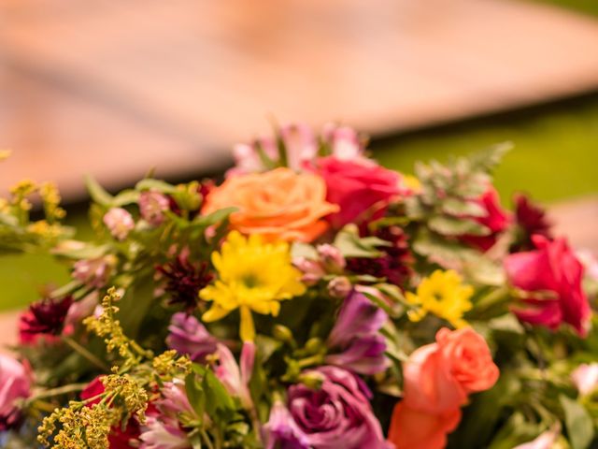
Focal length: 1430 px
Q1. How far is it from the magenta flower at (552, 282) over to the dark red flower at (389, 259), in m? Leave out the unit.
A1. 0.111

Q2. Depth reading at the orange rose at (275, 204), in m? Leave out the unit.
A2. 0.827

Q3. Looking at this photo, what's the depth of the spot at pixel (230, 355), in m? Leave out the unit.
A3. 0.759

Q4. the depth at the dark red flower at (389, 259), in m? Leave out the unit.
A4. 0.815

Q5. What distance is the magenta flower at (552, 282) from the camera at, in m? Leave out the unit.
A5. 0.858

